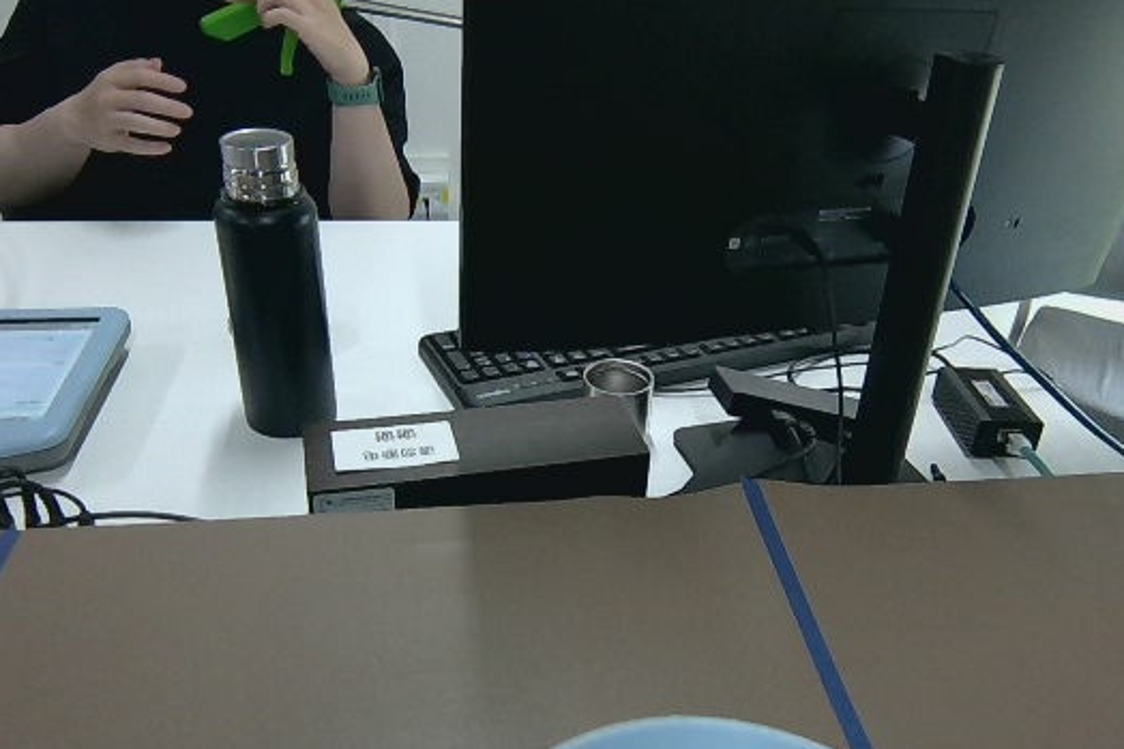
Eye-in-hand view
**Question:** how far away is the seated person at [183, 78] from the monitor at [788, 123]
Report lengths in cm. No need to be exact. Tell me briefly.
**Answer:** I'd say 88 cm.

**Question:** 10 cm wide hole, the black bottle at [273, 284] pass or not
Reply YES or NO.
**Answer:** YES.

**Question:** how long is the thing, the black bottle at [273, 284]
Report lengths in cm. No need to be exact. Tell me briefly.
**Answer:** It measures roughly 23 cm.

**Question:** The seated person at [183, 78] or the monitor at [788, 123], farther from camera? Tell me briefly.
**Answer:** The seated person sits farther back.

